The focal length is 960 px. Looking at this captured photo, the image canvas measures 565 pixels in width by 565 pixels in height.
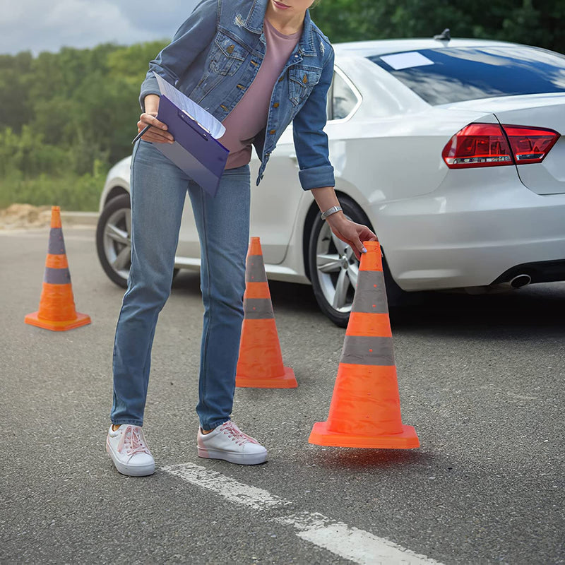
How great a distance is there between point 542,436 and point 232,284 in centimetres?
134

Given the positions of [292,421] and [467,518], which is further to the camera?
[292,421]

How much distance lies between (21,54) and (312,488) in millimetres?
51311

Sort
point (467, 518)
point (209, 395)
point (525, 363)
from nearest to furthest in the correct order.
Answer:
1. point (467, 518)
2. point (209, 395)
3. point (525, 363)

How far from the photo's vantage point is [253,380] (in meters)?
4.67

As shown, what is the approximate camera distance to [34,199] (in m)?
18.7

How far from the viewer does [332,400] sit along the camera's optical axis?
3.59 meters

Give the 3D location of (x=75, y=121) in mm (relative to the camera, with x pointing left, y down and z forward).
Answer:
(7487, -5823, 34688)

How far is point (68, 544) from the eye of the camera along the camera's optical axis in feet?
9.12

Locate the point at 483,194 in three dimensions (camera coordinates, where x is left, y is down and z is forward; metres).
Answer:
(-1.03, -0.45, 4.90)

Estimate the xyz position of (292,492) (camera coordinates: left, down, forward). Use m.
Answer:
(-0.03, 0.70, 3.17)

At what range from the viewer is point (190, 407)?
4.26 meters

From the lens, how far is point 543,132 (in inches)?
191

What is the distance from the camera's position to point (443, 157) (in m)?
4.98

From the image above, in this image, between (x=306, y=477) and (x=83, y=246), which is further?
(x=83, y=246)

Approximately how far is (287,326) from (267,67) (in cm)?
289

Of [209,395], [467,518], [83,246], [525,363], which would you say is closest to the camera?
[467,518]

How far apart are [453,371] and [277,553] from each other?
224 centimetres

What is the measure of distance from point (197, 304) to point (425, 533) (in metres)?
4.32

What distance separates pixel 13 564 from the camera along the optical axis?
2656 millimetres

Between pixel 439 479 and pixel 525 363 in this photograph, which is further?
pixel 525 363

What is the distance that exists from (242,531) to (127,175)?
4.86m

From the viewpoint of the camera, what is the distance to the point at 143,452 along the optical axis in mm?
3393
